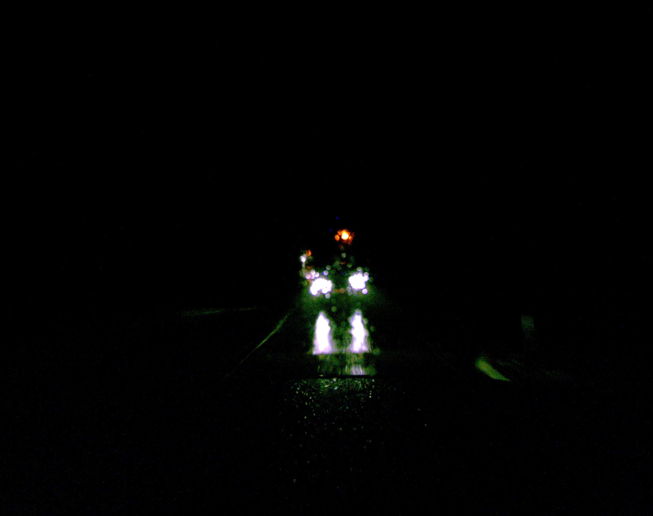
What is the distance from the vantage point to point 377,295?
11.3 meters

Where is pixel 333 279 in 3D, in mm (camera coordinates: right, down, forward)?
(231, 814, 9805)

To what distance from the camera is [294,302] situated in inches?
381

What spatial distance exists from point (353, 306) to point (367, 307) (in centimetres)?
63

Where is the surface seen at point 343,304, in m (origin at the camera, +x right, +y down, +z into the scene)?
(0.63, 1.80, 9.35)

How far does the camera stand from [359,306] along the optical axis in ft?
28.7

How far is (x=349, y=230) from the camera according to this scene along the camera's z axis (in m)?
40.8

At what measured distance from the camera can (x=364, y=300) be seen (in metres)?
10.0

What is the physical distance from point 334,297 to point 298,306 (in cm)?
144

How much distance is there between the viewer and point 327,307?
9.10 meters

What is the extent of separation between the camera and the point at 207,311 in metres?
7.92

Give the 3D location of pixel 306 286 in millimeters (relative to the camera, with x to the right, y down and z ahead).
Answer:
(-1498, 1867, 16550)

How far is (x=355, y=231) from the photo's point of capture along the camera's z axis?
39.3 m

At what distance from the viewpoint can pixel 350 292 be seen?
9597 mm
